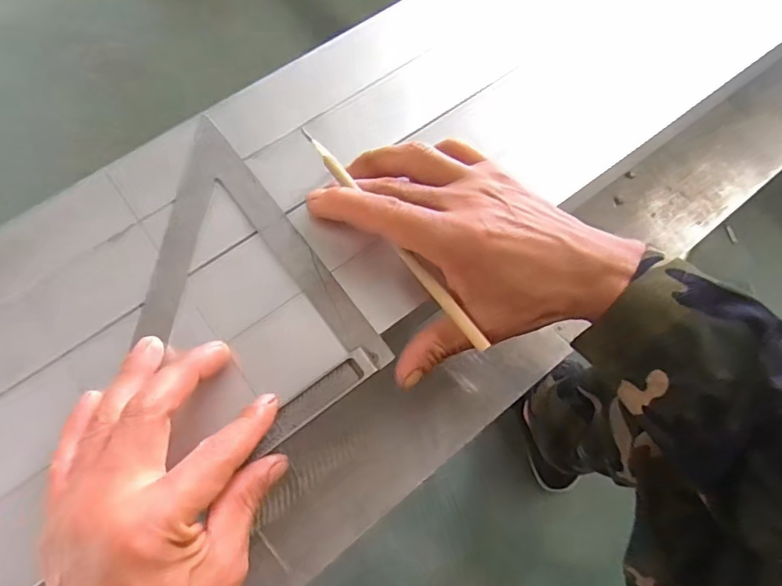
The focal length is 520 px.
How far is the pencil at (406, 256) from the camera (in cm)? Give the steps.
Edges: (302, 128), (485, 350)
True span across the view: about 16.5 cm
Span in the image = sqrt((485 - 302)^2 + (350 - 128)^2) = 288 px
Depth = focal length * true span / span in the image = 520 * 16.5 / 288 = 29.8 cm
